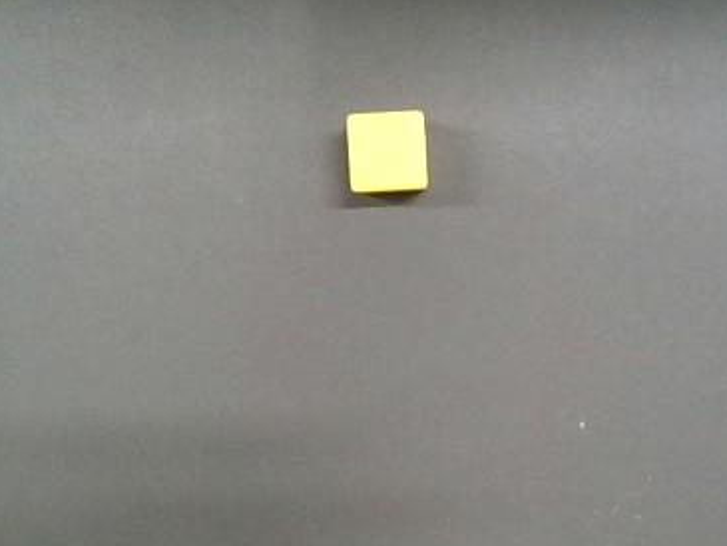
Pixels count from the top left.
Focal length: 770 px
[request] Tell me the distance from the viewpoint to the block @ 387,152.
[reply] Approx. 511 mm.
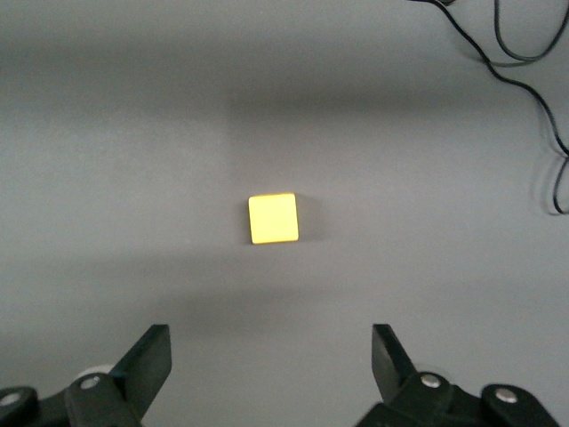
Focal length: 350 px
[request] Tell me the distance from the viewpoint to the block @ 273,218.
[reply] Approx. 371 mm.
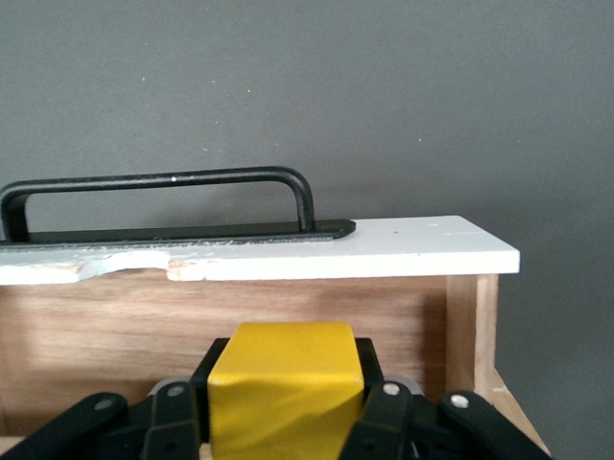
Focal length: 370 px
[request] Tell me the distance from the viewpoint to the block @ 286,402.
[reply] Approx. 117 mm.
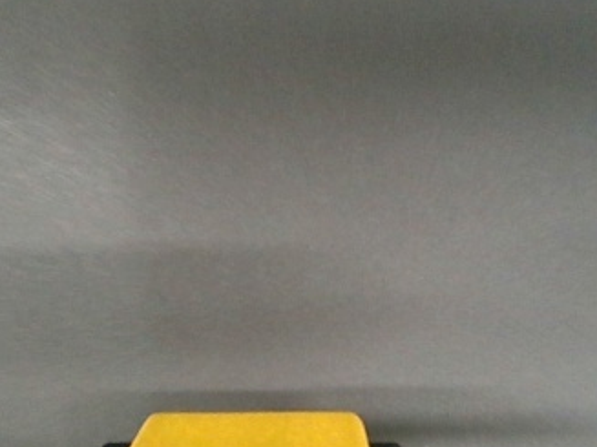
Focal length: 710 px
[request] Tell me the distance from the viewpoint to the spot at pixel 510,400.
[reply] Approx. 206 mm.
